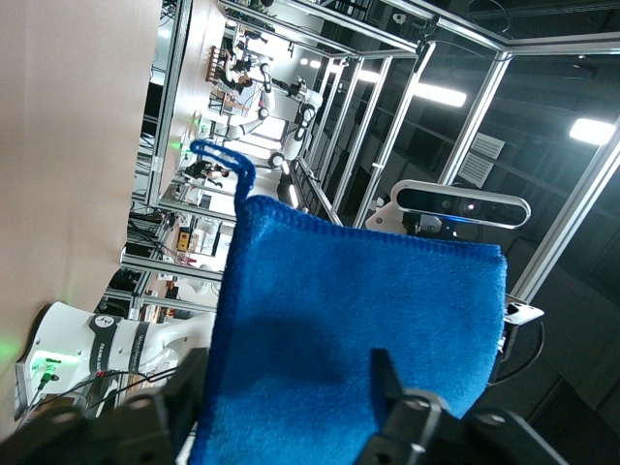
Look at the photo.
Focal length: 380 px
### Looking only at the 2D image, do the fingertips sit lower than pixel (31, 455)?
Nope.

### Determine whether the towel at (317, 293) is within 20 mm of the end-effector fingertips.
Nope.

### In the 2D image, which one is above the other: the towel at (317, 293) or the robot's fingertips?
The towel at (317, 293).

